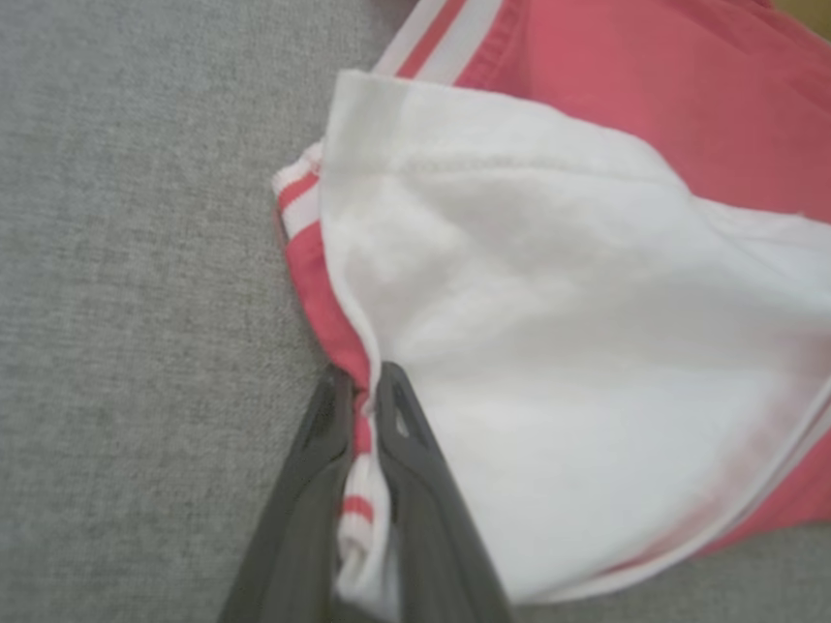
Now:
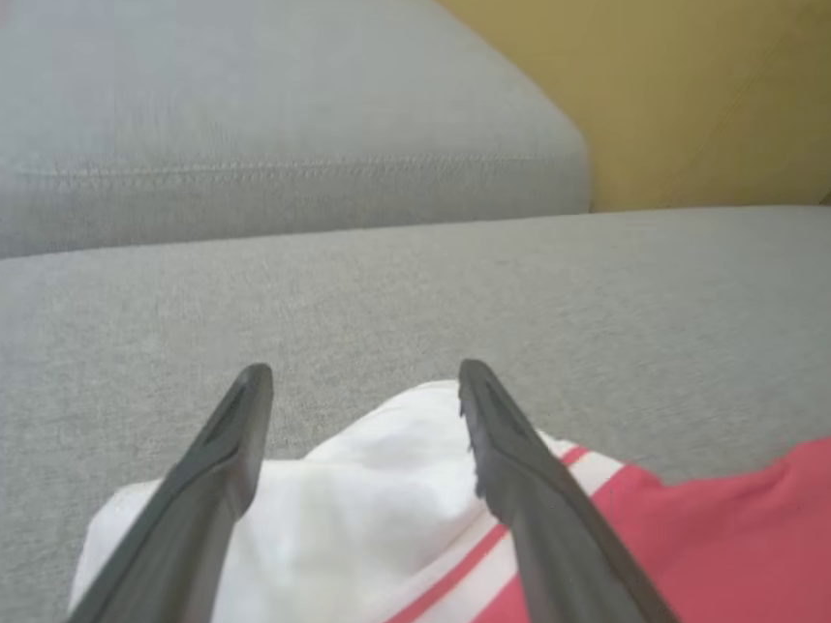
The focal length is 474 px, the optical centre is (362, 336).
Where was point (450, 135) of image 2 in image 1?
out of view
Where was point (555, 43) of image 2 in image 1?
out of view
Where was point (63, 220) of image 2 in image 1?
out of view
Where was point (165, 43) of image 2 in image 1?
out of view
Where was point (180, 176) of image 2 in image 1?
out of view
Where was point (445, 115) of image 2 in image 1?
out of view
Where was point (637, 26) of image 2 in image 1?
out of view
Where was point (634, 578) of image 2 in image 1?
on the gripper
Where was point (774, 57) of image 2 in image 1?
out of view
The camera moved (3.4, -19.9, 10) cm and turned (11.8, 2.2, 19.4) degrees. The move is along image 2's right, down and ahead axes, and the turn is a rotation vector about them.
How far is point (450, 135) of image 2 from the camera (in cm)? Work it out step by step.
Match in image 1: out of view, so can't triangulate
Depth: about 40.2 cm
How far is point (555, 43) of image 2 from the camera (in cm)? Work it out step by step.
Match in image 1: out of view, so can't triangulate
Depth: about 54.2 cm
